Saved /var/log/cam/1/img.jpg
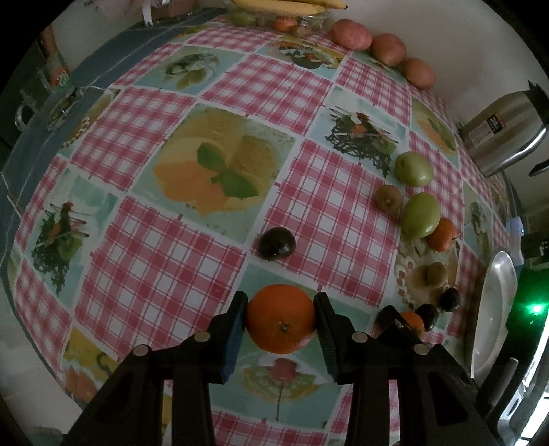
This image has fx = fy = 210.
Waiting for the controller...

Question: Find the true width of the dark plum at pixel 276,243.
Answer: 2.9 centimeters

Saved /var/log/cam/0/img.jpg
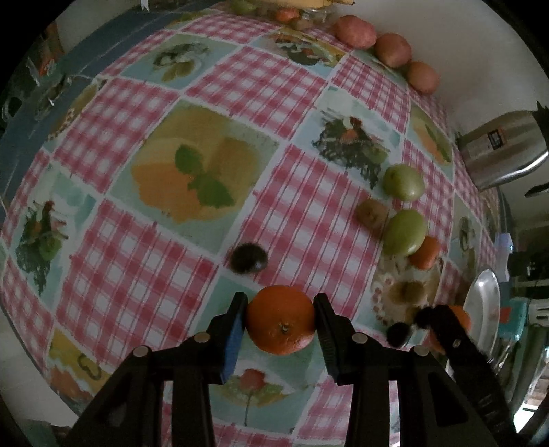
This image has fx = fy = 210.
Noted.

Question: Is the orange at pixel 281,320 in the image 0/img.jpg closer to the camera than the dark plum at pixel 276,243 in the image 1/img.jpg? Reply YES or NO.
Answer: YES

